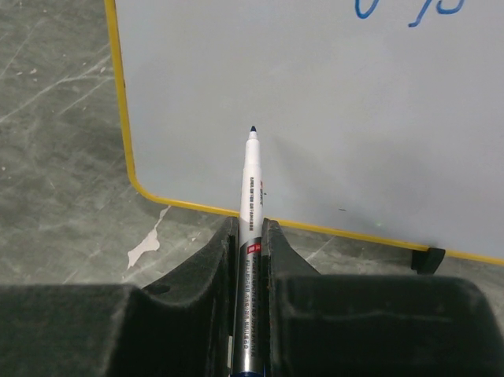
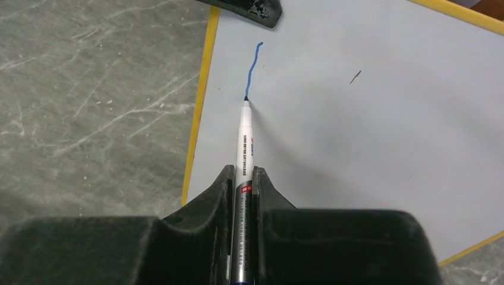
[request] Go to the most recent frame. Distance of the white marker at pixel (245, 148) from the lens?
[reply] 15.2cm.
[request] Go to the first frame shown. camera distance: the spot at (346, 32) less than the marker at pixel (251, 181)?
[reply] No.
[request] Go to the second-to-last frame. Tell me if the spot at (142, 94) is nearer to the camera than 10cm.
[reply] No.
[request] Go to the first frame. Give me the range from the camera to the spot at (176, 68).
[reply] 21.9cm.
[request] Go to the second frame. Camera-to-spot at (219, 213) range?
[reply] 8.7cm.
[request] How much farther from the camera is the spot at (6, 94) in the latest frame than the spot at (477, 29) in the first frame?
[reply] 14.3cm.
